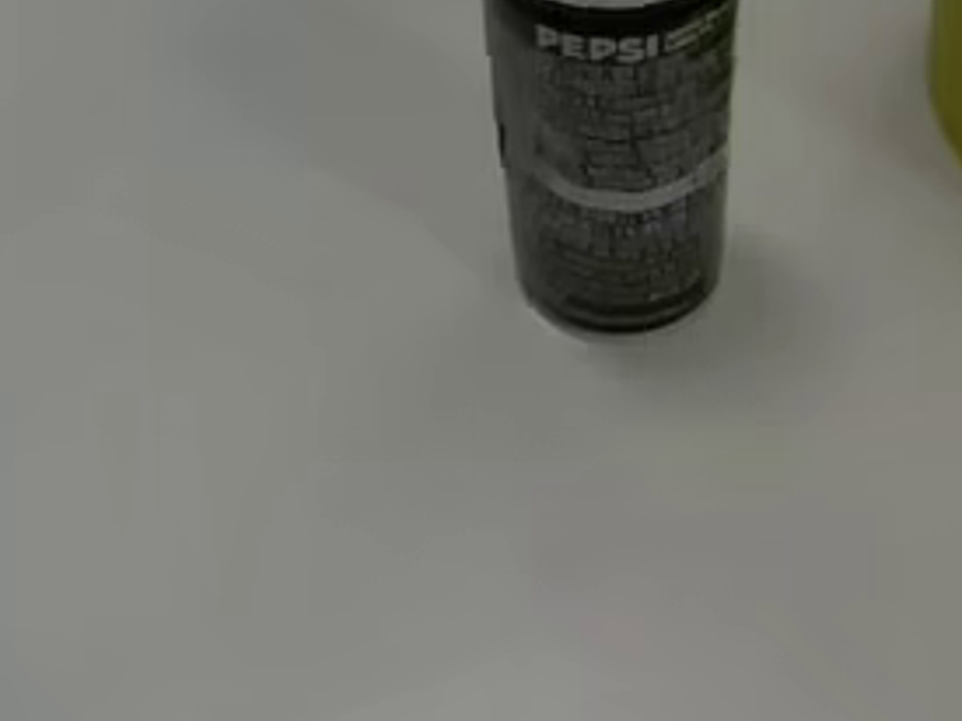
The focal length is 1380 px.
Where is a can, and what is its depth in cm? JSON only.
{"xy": [610, 8], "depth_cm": 25.3}
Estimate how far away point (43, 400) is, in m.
0.31
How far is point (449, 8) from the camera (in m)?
0.40
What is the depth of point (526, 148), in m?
0.29
